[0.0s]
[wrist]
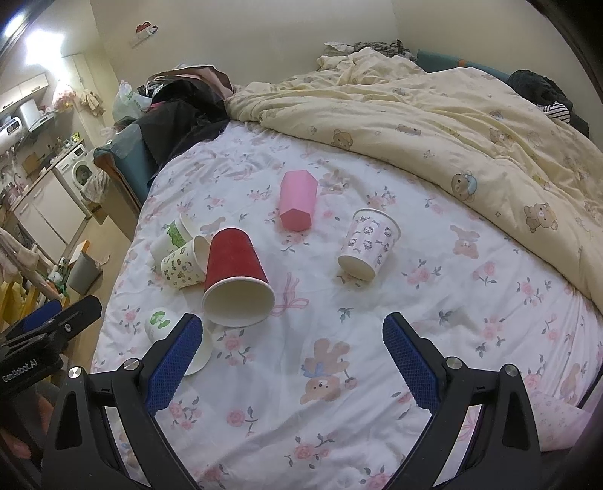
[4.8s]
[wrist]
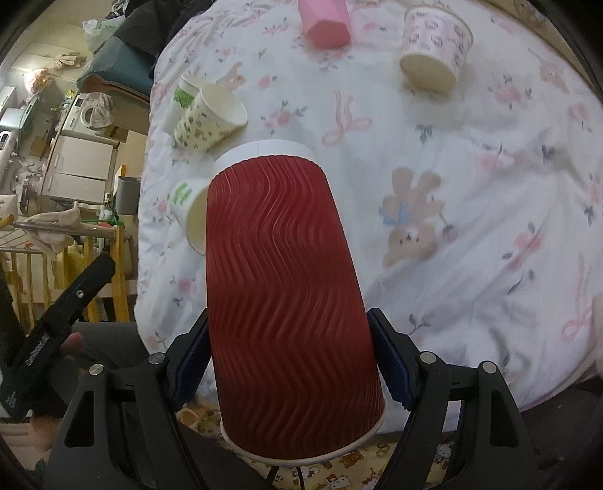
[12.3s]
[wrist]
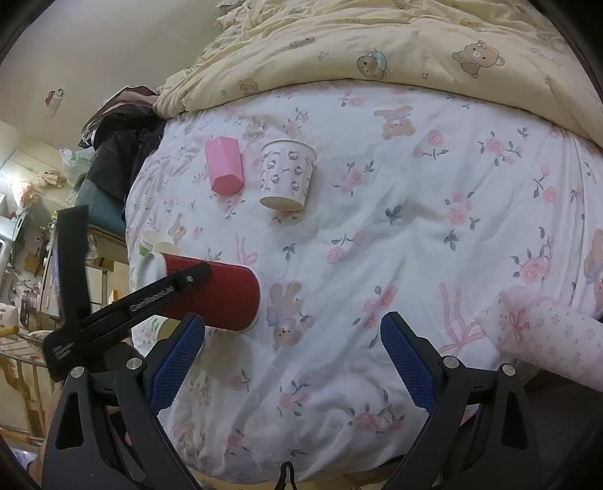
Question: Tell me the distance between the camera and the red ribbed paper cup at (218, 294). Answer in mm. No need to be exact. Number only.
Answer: 225

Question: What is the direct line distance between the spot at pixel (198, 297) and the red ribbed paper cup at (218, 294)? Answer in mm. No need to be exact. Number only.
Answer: 24

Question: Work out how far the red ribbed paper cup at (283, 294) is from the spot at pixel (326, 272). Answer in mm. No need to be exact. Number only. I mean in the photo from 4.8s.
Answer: 18

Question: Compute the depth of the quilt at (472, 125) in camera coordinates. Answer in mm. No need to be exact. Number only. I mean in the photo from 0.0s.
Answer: 384

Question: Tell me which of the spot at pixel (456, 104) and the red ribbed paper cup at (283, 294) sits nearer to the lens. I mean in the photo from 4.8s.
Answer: red ribbed paper cup at (283, 294)

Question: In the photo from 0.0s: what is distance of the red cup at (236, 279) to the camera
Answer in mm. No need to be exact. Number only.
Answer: 234

